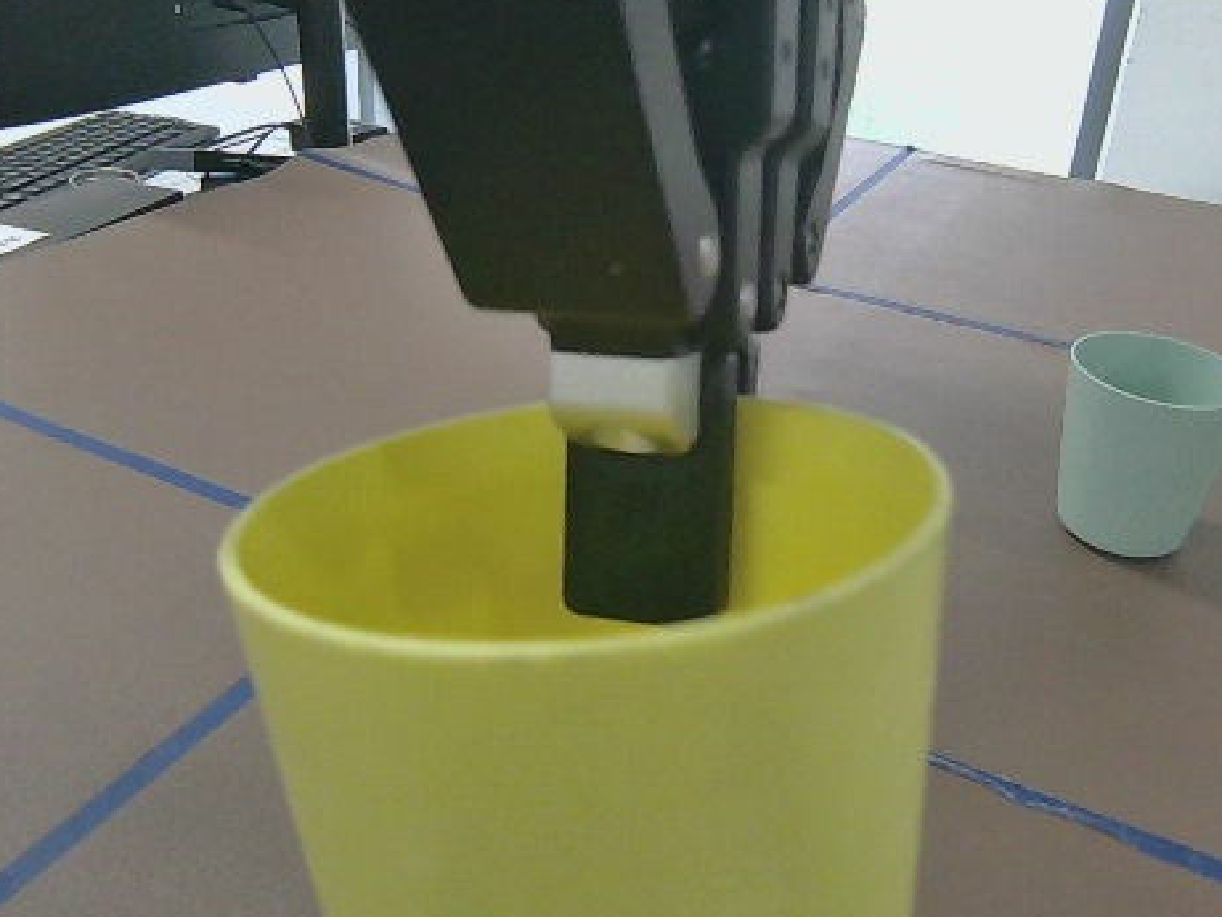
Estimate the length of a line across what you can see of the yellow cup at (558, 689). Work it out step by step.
Actual size ~ 7.0 cm
Edges: (258, 689), (931, 689)
Size in pixels = 931 - 258 = 673 px
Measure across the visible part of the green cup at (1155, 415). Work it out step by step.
Actual size ~ 10.1 cm
Edges: (1138, 554), (1165, 339)
Size in pixels = sqrt((1165 - 1138)**2 + (554 - 339)**2) = 217 px
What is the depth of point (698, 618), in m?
0.171
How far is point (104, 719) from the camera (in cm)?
42.2
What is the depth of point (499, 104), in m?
0.116
